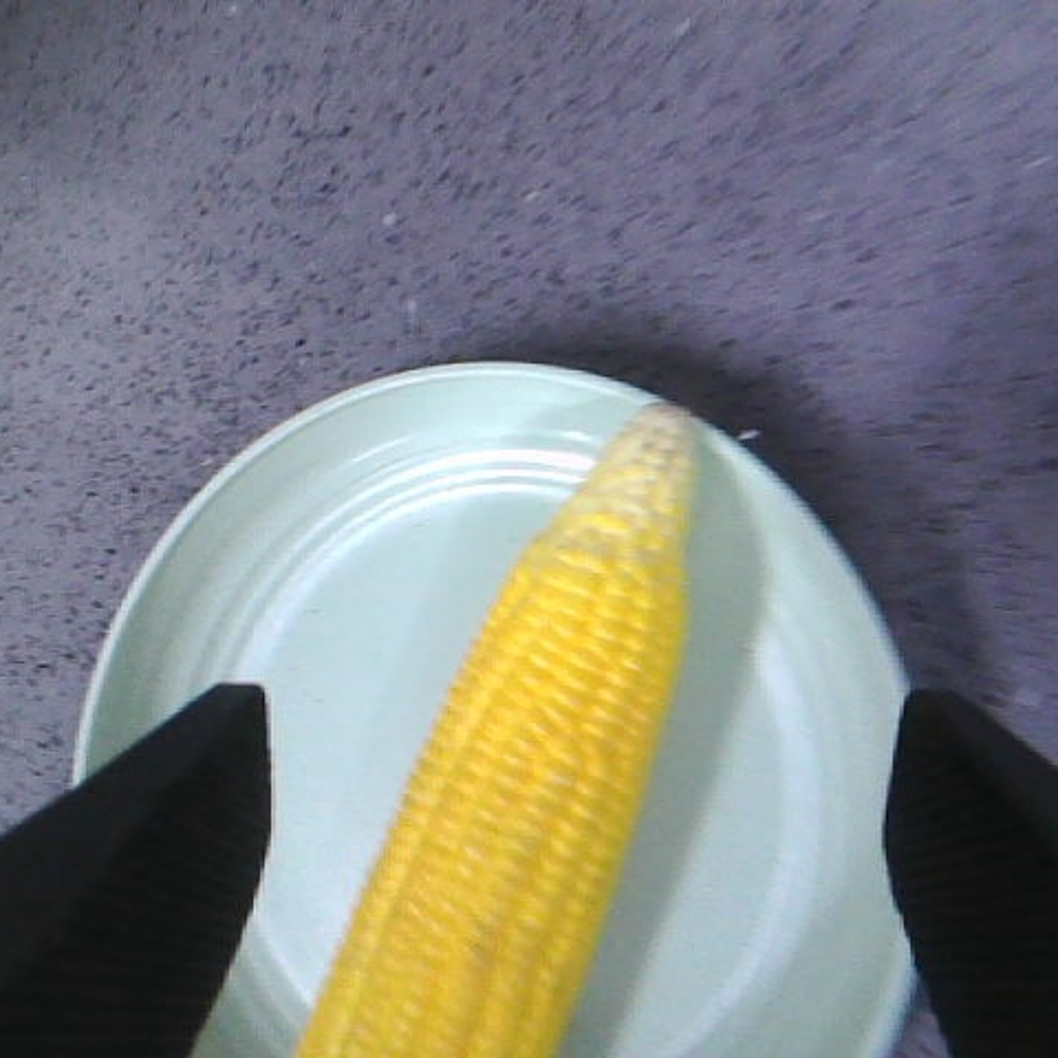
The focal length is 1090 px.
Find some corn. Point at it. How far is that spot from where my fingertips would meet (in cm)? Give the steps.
Where the fingertips would meet: at (589, 762), depth ≈ 12.0 cm
Corn: at (463, 959), depth ≈ 20.7 cm
Forward = object depth − fingertip depth = 20.7 − 12.0 = 8.7 cm
Right of the fingertips ≈ -2.4 cm
Down from the fingertips ≈ 5.9 cm
Total distance = √(forward² + right² + down²) = √(8.7² + (-2.4)² + 5.9²) = 10.8 cm
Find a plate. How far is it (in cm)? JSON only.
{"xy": [331, 574], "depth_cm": 27.2}
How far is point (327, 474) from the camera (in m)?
0.266
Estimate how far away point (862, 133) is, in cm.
25.8
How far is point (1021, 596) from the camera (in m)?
0.235
